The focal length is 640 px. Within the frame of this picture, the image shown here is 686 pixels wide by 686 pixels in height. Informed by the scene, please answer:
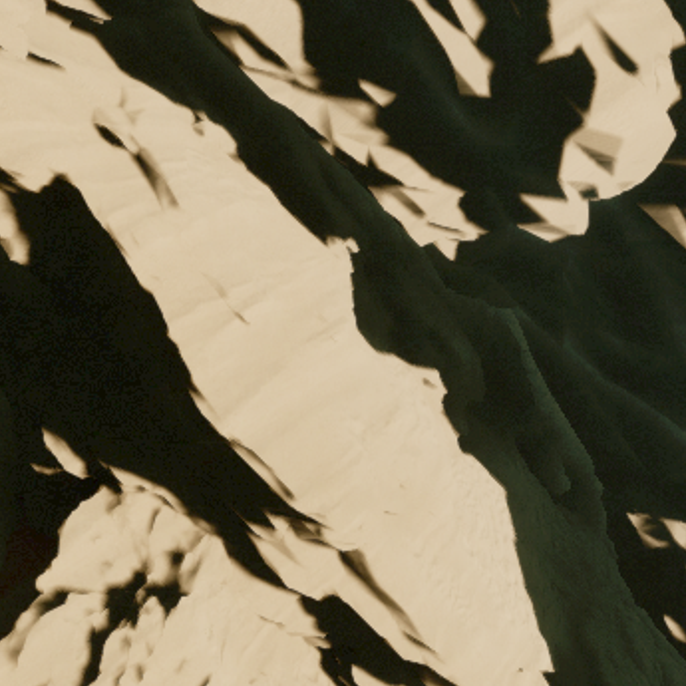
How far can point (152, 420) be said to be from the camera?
14.2 metres

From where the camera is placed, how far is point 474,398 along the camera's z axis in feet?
67.7

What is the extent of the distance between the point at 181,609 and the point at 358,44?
10766 mm

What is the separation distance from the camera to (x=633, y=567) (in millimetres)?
18032

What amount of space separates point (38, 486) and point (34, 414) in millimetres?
2042

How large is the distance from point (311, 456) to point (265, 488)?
1.14 m

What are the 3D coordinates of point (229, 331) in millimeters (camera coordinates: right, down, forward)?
(-1993, -254, 11793)

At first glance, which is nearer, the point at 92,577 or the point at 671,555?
the point at 92,577

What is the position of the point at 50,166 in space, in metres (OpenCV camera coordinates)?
(-4.65, -2.89, 10.60)

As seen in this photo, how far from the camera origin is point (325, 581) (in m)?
13.8

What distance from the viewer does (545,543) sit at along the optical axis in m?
20.0

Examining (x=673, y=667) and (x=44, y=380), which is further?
(x=673, y=667)

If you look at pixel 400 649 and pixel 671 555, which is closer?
pixel 400 649

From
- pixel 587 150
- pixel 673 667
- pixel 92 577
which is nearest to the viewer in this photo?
pixel 587 150

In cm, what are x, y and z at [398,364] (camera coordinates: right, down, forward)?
(149, 52, 1637)

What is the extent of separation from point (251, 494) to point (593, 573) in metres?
14.2

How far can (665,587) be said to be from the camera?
1672cm

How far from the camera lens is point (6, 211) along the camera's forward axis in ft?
37.9

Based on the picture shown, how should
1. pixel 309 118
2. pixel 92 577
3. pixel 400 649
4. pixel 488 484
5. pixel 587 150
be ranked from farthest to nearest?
pixel 488 484 → pixel 400 649 → pixel 92 577 → pixel 309 118 → pixel 587 150

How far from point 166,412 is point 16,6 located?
7.56m

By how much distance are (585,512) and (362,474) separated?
657 inches

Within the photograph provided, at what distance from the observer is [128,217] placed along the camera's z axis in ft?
35.3

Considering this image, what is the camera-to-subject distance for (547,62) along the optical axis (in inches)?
392
